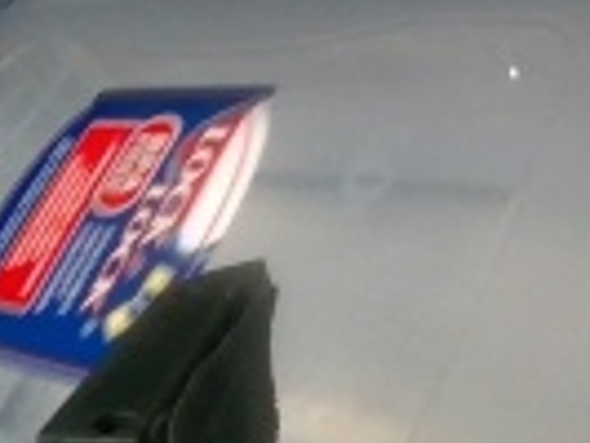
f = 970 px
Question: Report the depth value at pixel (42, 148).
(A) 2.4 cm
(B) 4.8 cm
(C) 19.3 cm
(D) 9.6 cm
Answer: (C)

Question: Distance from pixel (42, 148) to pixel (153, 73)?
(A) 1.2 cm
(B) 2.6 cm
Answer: (B)

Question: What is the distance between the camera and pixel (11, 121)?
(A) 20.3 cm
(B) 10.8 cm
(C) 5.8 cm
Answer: (A)

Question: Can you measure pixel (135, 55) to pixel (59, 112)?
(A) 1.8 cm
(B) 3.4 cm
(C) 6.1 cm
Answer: (A)

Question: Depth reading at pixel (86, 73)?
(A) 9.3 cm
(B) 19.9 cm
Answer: (B)

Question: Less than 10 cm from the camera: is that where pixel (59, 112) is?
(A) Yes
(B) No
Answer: (B)

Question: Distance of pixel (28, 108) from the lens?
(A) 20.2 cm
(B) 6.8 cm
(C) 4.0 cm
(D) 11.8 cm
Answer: (A)

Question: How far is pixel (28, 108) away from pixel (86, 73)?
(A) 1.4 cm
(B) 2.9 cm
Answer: (A)

